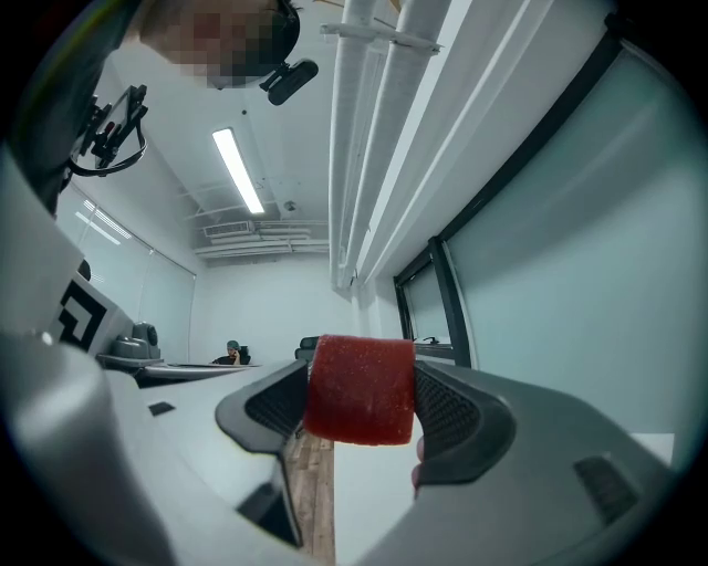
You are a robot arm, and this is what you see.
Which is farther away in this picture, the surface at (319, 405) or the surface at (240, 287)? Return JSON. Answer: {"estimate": "surface at (240, 287)"}
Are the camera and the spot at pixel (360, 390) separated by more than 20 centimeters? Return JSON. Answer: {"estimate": false}
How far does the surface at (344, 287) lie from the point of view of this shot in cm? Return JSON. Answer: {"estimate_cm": 303}
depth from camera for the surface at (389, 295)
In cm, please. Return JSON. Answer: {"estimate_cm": 208}
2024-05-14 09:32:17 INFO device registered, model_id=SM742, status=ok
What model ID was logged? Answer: The logged model ID is SM742.
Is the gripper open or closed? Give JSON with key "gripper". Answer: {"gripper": "closed"}
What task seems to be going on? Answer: Gripping a red block
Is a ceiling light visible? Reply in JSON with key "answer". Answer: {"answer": "yes"}
